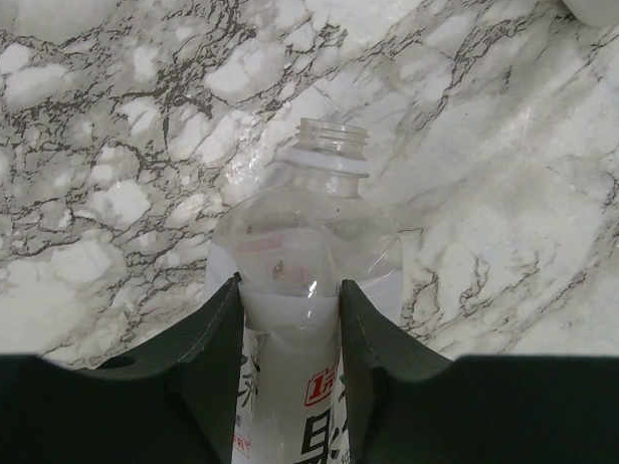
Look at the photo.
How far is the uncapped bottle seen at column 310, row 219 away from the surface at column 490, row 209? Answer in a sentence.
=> The distance is about 4.6 inches.
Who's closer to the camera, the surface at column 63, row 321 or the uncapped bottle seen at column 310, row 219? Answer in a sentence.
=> The uncapped bottle seen at column 310, row 219 sits closer.
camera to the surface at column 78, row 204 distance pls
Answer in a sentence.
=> It's about 8.1 inches away.
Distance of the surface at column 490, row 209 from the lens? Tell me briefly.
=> Roughly 8.1 inches.
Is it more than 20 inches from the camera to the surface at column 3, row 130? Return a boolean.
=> false
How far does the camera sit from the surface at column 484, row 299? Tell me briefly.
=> Roughly 8.6 inches from the viewpoint.
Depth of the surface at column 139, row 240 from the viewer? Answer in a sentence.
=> Its depth is about 8.3 inches.
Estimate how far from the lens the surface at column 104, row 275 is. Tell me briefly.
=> Roughly 8.5 inches.
